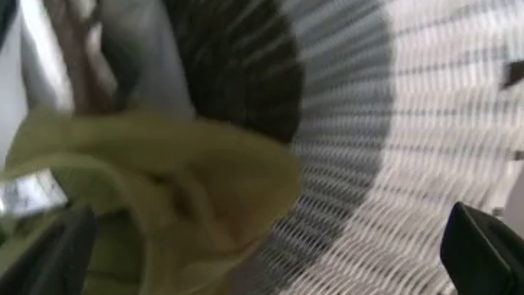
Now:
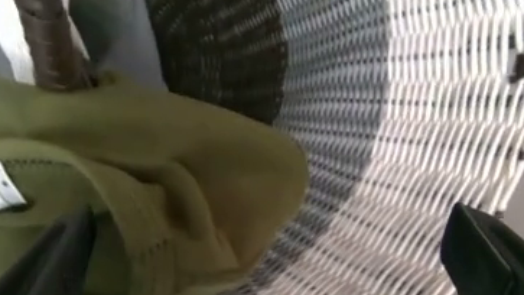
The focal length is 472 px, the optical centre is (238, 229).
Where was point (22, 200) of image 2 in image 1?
[65, 199]
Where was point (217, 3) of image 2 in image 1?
[239, 31]
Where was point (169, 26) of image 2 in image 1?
[196, 55]
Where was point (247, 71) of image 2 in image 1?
[268, 91]
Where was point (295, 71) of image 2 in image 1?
[311, 90]
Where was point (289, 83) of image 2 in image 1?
[306, 101]
